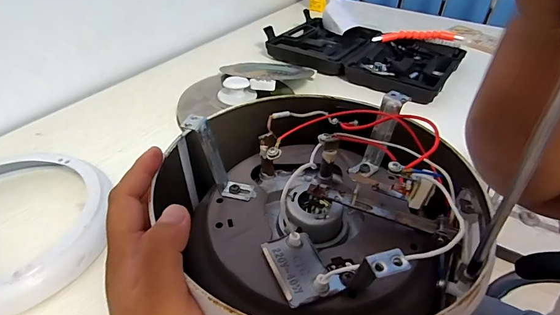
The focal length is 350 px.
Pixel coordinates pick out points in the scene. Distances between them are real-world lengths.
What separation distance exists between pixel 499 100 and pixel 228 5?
115.0 cm

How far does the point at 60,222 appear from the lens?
36.5cm

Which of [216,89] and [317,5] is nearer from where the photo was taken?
[216,89]

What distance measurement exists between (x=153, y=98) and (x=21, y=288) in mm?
369

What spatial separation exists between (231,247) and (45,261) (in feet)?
0.64

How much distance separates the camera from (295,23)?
0.91m

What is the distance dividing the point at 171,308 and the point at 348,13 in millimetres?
803

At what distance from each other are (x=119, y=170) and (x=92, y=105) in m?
0.18

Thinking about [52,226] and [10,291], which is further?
[52,226]

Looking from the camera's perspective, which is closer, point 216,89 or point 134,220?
point 134,220

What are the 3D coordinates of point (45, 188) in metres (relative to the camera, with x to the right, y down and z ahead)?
(-0.279, 0.037, 0.412)

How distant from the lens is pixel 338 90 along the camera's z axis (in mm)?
643

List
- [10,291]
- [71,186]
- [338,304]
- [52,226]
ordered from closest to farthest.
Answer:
1. [338,304]
2. [10,291]
3. [52,226]
4. [71,186]

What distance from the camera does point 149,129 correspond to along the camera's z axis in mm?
522

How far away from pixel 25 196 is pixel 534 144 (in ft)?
1.57

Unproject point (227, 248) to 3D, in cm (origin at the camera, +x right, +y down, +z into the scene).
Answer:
(-3.3, 5.8, 21.6)

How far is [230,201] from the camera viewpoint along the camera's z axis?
0.25m

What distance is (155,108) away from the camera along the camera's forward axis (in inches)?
22.34

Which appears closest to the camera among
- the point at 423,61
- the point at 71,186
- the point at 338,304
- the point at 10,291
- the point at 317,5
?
the point at 338,304

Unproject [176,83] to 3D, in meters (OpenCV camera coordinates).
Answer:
(-0.187, -0.131, 0.631)

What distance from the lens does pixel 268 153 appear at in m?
0.25

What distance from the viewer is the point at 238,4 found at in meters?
1.20

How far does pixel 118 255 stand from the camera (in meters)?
0.18
